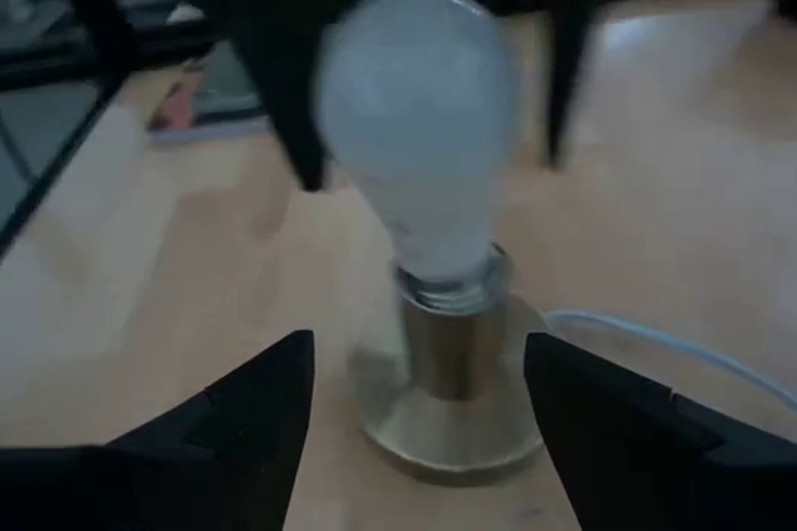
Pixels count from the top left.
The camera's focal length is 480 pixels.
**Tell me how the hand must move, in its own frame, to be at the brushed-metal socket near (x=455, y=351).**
Right by 20 millimetres / down by 39 millimetres / forward by 65 millimetres

